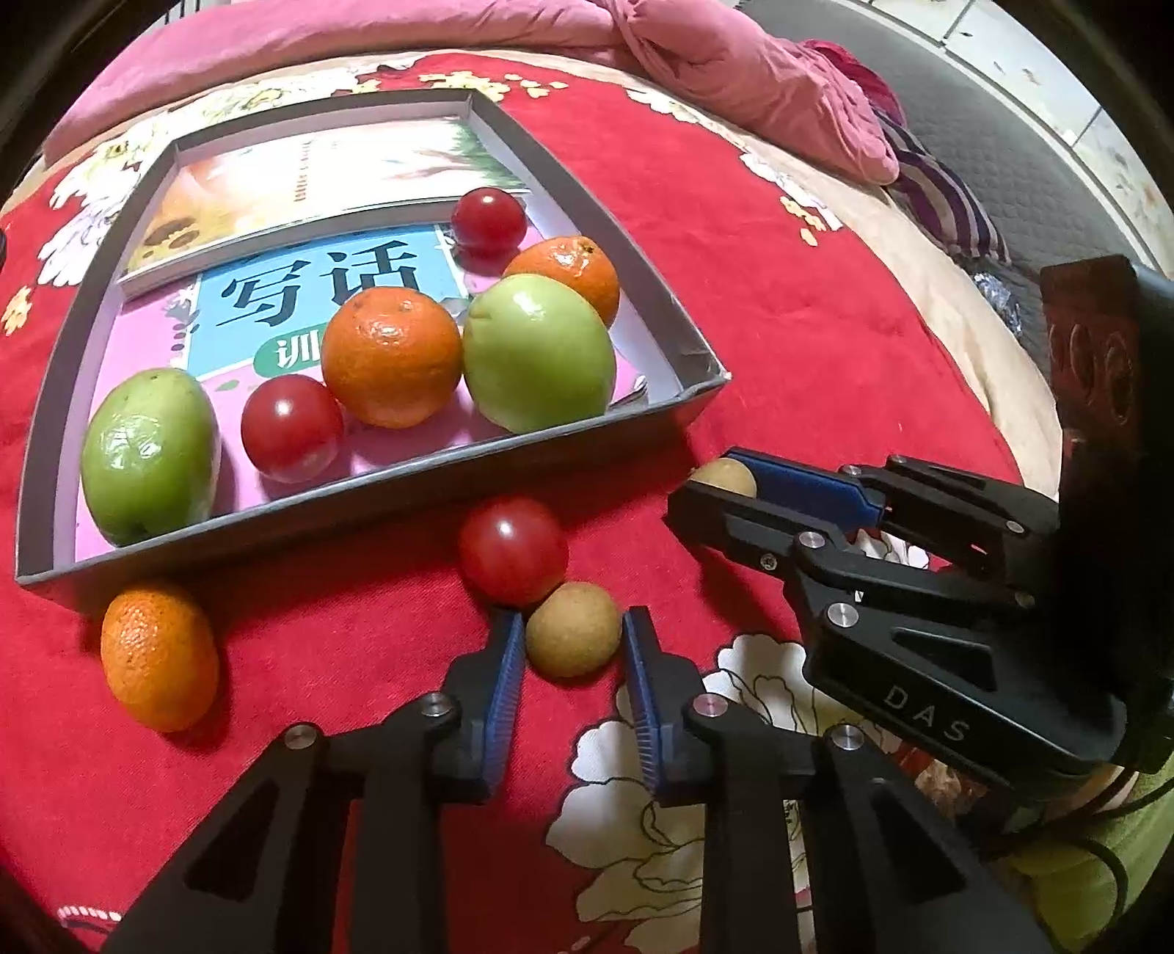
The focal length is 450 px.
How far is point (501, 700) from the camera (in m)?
0.083
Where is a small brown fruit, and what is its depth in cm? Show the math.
Location: (573, 630)
Opposite edges: (536, 668), (611, 599)
Span in the image = sqrt((611 - 536)^2 + (668 - 599)^2) = 102 px
True span ≈ 2.7 cm
Distance from the camera = focal length * true span / span in the image = 450 * 2.7 / 102 = 11.9 cm
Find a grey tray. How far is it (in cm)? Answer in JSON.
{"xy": [353, 507], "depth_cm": 9.7}
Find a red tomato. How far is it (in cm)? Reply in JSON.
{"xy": [512, 549], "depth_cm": 11.0}
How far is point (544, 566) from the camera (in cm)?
11.4
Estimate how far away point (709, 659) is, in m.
0.129
